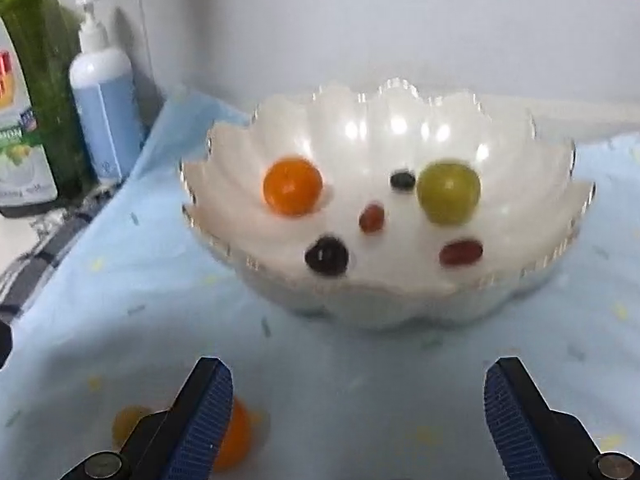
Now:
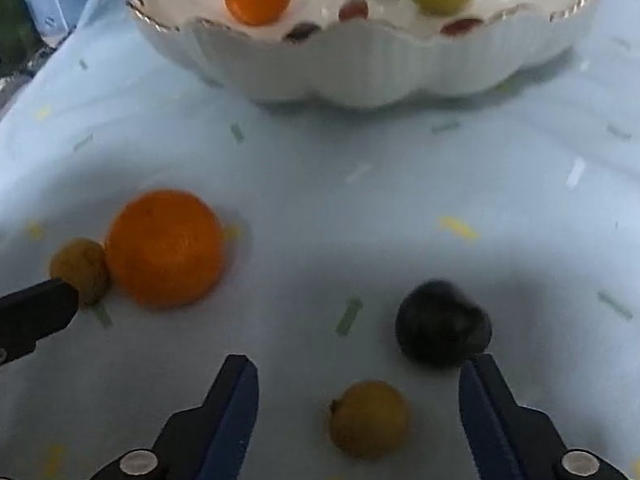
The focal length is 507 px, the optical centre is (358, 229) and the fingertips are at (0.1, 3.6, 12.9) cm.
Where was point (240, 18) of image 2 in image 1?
[275, 210]
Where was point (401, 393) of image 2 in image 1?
out of view
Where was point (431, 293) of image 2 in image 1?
out of view
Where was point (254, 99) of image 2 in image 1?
[281, 303]
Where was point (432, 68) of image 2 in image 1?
[423, 312]
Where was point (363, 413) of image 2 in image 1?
out of view
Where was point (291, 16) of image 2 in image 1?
[320, 211]
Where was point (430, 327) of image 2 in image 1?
out of view
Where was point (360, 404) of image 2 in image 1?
out of view
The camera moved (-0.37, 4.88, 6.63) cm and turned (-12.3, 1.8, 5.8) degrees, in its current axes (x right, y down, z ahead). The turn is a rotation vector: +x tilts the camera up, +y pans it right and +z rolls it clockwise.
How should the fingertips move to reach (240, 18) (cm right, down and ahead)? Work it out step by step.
Match in image 1: (275, 210)
Lens distortion: too large to triangulate
Estimated depth ≈ 30.6 cm
Right of the camera ≈ -7.7 cm
Down from the camera ≈ -13.8 cm
Offset = (right, down, depth) - fingertips = (-7.7, -13.8, 30.6) - (0.1, 3.6, 12.9) = (-7.8, -17.4, 17.7) cm
Is that point where the fingertips would close? no
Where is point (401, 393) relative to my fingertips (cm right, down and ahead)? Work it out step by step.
Match in image 1: out of view, so can't triangulate
Estimated depth ≈ 14.0 cm
Right of the camera ≈ 1.2 cm
Down from the camera ≈ 4.7 cm
Offset = (right, down, depth) - fingertips = (1.2, 4.7, 14.0) - (0.1, 3.6, 12.9) = (1.1, 1.1, 1.1) cm
Is that point where the fingertips would close? maybe
